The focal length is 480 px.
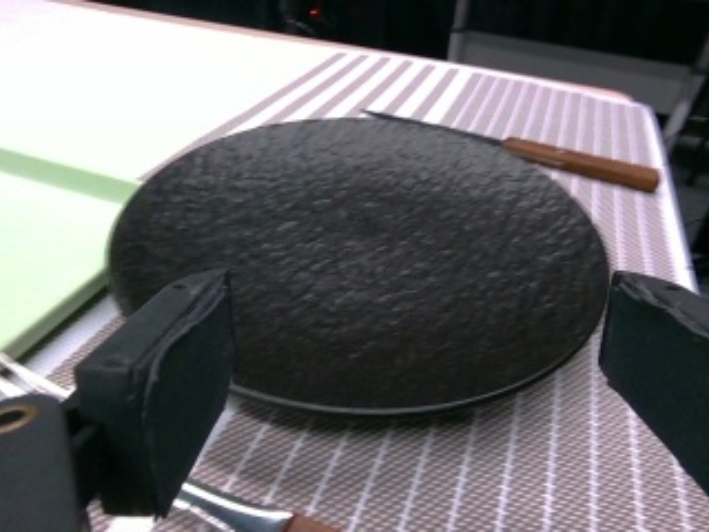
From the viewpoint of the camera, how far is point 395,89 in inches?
15.95

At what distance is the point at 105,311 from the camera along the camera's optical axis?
19.5cm

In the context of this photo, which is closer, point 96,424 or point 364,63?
point 96,424

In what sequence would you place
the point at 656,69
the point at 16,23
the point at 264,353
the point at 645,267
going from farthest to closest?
1. the point at 656,69
2. the point at 16,23
3. the point at 645,267
4. the point at 264,353

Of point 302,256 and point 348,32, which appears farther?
point 348,32

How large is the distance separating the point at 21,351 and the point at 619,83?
1.766 meters

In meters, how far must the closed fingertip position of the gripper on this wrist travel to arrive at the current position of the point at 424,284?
0.090

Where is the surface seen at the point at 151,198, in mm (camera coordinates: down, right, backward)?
(-30, -91, -221)

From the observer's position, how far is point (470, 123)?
1.173ft

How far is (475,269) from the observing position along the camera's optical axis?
207mm

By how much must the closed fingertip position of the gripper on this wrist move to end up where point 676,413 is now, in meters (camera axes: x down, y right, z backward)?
(0.017, 0.037, 0.037)

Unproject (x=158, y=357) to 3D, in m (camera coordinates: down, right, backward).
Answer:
(0.012, -0.026, -0.065)

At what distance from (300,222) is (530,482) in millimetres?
148

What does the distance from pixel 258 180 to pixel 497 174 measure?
128 millimetres

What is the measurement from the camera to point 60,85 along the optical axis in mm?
386

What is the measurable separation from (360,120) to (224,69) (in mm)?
199

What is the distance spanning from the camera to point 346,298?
0.193 metres

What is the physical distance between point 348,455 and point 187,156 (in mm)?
174

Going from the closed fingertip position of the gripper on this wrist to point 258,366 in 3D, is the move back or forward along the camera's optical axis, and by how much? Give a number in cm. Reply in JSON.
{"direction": "forward", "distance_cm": 4.0}

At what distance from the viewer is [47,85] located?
15.14 inches

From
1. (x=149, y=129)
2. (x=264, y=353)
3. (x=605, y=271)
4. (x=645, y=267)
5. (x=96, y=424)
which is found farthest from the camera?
(x=149, y=129)

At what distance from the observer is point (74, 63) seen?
427 mm

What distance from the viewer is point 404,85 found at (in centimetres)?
41.2

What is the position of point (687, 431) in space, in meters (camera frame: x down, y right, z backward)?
(0.026, 0.052, -0.072)

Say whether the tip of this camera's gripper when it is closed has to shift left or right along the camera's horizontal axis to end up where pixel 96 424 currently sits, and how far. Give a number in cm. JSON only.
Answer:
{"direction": "left", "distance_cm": 4.7}

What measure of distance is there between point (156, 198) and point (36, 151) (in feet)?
0.440

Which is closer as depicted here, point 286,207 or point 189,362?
point 189,362
